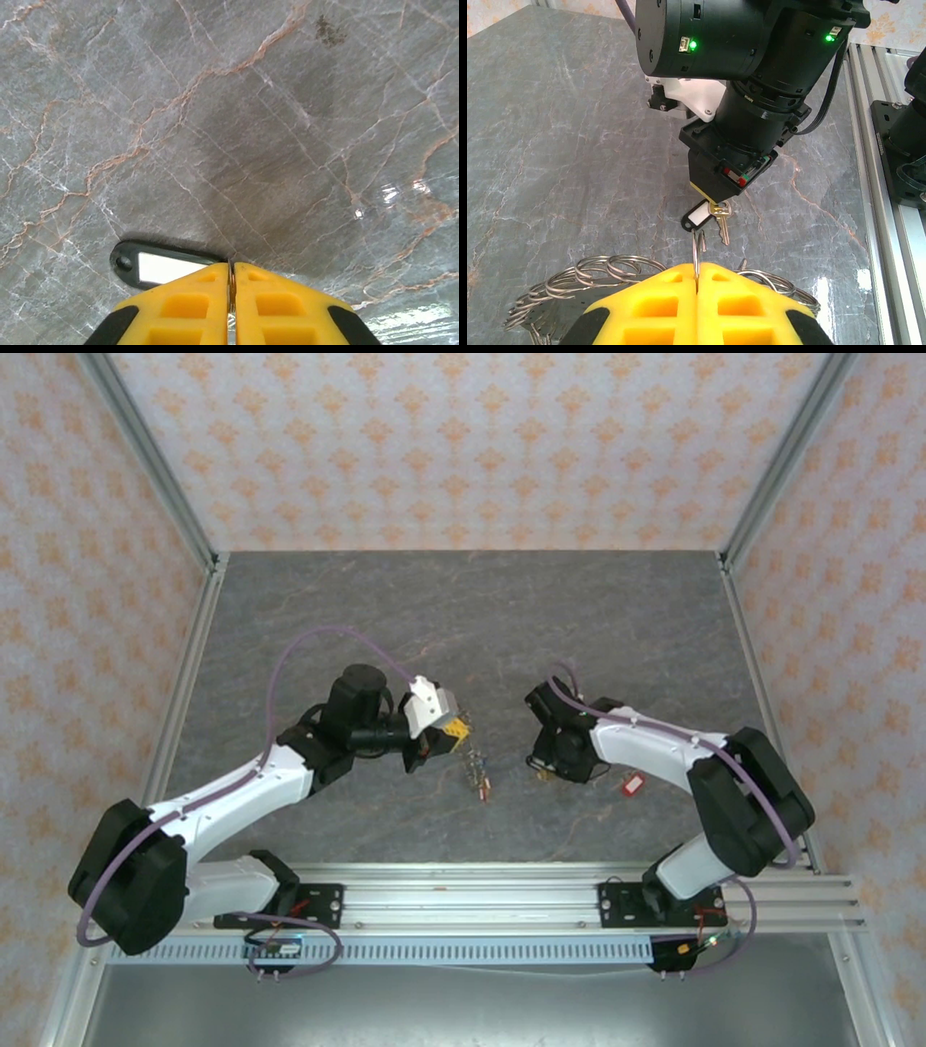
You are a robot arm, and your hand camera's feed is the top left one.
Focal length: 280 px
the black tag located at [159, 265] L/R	Left
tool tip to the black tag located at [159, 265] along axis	1 cm
